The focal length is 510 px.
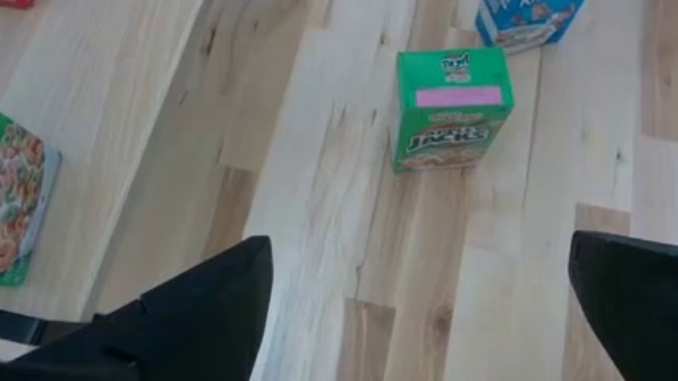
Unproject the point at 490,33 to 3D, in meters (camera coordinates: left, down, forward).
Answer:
(-0.134, -0.138, 0.437)

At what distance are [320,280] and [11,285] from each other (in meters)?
0.210

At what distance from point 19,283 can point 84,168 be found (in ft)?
0.210

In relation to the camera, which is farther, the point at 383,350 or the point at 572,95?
the point at 572,95

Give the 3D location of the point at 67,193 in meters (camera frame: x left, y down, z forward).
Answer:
(0.141, 0.001, 0.276)

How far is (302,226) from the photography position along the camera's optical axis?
16.54 inches

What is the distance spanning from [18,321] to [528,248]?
13.49 inches

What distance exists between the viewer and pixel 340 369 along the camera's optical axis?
0.388 m

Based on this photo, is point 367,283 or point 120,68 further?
point 367,283

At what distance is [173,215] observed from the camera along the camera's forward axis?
426 millimetres

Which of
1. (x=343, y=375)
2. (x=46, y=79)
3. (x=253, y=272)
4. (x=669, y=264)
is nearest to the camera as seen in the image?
(x=669, y=264)

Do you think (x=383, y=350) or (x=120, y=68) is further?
(x=383, y=350)

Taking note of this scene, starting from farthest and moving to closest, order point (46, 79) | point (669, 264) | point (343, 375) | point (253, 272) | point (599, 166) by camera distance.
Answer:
point (599, 166) > point (343, 375) > point (46, 79) > point (253, 272) > point (669, 264)

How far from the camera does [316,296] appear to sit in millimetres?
404

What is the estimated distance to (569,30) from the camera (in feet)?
1.533

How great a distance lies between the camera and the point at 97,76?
296 mm

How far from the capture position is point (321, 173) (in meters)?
0.433

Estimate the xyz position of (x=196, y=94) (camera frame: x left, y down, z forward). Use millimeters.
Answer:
(125, -86, 459)

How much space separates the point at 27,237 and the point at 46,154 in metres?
0.043

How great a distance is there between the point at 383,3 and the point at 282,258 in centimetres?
25.7

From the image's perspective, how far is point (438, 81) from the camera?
0.318 meters

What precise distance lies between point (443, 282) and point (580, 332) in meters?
0.113

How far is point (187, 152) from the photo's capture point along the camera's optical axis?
0.442m
